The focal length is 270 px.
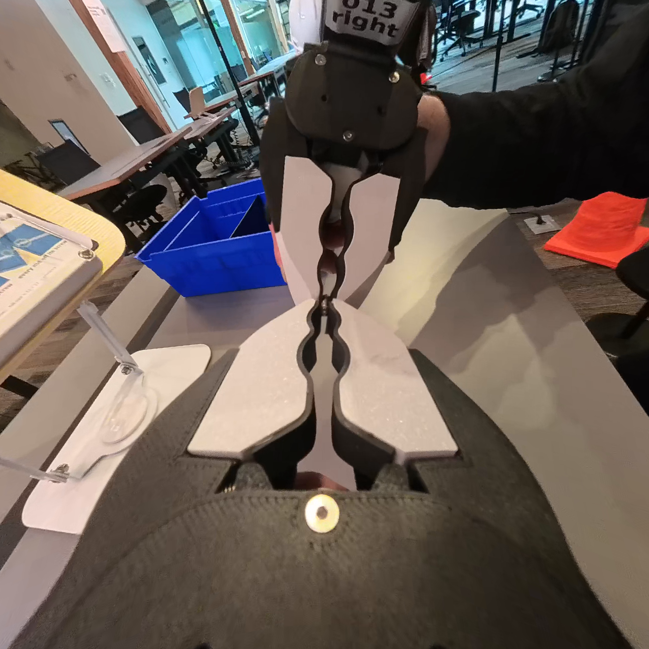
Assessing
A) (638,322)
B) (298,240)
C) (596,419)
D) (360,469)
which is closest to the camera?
(360,469)

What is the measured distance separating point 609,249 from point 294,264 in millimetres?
1683

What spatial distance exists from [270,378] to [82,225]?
36.1 centimetres

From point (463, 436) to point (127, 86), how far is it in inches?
198.19

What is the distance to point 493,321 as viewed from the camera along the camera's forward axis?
29.3cm

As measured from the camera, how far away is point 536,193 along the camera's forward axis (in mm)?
294

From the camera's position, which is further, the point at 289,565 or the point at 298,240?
the point at 298,240

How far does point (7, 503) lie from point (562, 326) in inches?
25.33

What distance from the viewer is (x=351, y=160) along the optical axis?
157mm

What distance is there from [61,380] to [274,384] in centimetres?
56.6

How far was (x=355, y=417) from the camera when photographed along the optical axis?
7.1 centimetres

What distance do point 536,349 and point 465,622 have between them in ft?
0.946

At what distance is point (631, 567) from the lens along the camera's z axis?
0.160m

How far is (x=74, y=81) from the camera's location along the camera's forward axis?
4750 mm

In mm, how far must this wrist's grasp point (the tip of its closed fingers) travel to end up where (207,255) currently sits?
329

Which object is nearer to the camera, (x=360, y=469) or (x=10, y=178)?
(x=360, y=469)

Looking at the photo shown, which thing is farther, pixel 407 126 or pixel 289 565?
pixel 407 126

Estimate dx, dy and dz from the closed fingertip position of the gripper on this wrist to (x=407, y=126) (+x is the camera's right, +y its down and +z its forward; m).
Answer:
(0.045, -0.096, 0.004)

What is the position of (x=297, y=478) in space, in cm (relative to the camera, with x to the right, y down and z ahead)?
(-2.4, 13.8, 24.3)

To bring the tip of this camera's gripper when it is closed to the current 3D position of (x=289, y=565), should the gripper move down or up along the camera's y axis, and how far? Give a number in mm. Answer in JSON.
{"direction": "down", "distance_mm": 48}

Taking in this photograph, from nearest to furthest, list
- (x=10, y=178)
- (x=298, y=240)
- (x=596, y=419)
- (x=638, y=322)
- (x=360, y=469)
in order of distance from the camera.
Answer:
(x=360, y=469), (x=298, y=240), (x=596, y=419), (x=10, y=178), (x=638, y=322)

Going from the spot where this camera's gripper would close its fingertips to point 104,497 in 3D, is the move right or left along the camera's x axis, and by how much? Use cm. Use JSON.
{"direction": "left", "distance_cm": 4.4}

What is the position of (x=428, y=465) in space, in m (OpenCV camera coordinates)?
(0.023, 0.031, 0.061)

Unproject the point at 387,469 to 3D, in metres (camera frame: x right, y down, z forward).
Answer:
(0.014, 0.031, 0.059)

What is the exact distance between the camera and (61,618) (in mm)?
41

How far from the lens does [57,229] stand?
11.03 inches

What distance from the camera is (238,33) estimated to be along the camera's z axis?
4930mm
